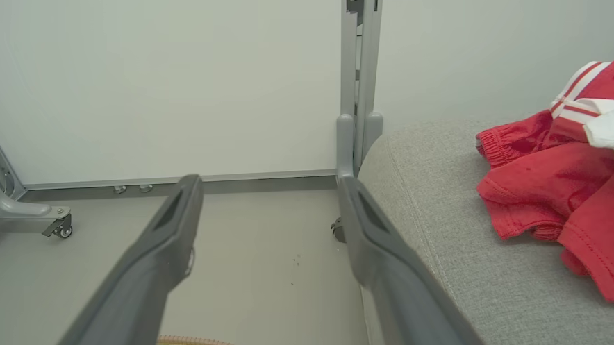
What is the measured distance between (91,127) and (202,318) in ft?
1.862

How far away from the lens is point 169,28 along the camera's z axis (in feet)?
2.301

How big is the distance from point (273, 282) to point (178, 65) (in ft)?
1.741

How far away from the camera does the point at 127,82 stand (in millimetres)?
760

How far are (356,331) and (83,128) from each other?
80.7 cm

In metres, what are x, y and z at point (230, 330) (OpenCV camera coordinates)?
(-0.145, 0.298, 0.637)

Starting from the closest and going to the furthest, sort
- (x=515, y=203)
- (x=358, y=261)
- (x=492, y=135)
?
1. (x=358, y=261)
2. (x=515, y=203)
3. (x=492, y=135)

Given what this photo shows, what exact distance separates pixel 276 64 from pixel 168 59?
24.9cm

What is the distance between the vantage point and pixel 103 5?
662 millimetres

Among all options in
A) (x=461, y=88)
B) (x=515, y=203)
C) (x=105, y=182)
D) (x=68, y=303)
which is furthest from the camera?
(x=105, y=182)

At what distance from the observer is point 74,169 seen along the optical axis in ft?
2.921

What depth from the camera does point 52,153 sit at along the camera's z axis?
85.8 cm

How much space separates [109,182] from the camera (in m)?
0.921

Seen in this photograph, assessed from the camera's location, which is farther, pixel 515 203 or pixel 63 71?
pixel 63 71

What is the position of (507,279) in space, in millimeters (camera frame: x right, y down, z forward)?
(164, 88, 309)

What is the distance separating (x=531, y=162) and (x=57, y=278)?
92.1 centimetres

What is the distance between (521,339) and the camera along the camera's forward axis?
27.1 cm

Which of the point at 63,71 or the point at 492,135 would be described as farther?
the point at 63,71

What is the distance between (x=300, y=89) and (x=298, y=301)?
0.464 m

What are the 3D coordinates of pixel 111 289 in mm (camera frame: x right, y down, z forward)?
(-40, 24, 66)

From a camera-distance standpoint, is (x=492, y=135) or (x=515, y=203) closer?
(x=515, y=203)

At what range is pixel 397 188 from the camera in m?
0.458

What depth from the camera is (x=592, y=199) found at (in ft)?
0.969
